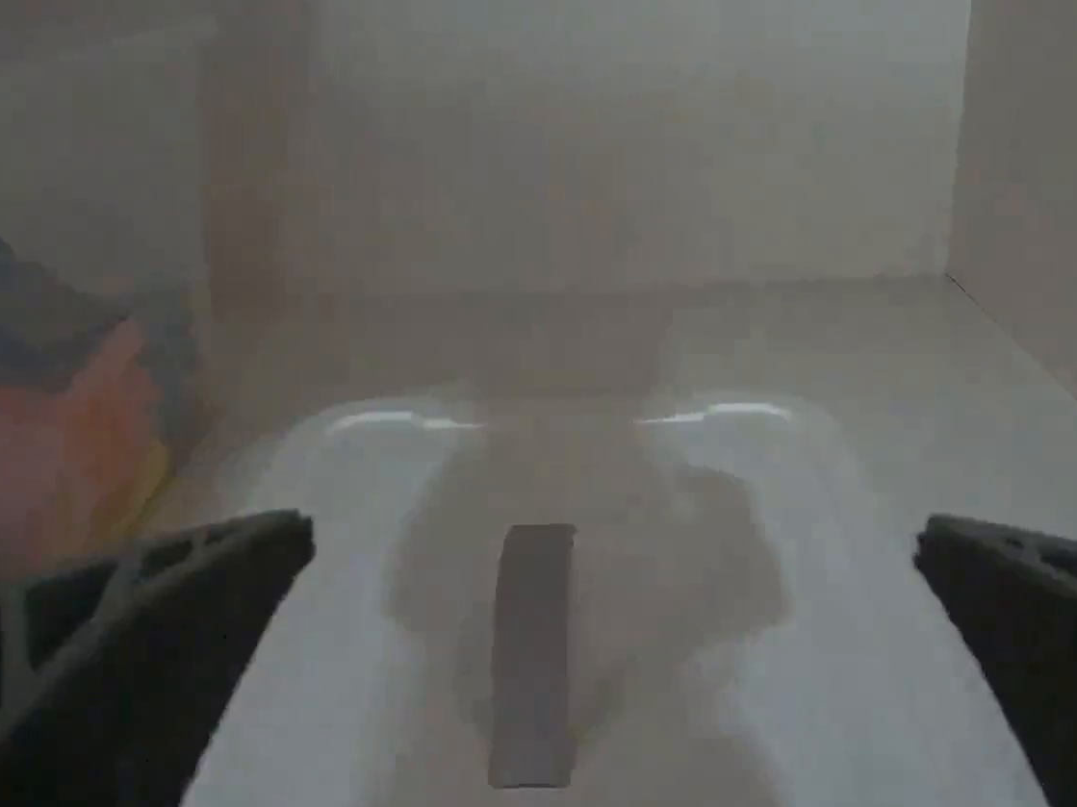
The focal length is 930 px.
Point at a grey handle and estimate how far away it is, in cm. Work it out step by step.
Position in the image: (527, 653)
Endpoints: (529, 789), (530, 523)
Span in the image = sqrt((530 - 529)^2 + (789 - 523)^2) = 266 px
True span ≈ 9.3 cm
Depth = focal length * true span / span in the image = 930 * 9.3 / 266 = 32.5 cm
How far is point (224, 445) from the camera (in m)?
0.504
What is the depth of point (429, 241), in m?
0.720
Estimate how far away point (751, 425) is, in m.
0.499
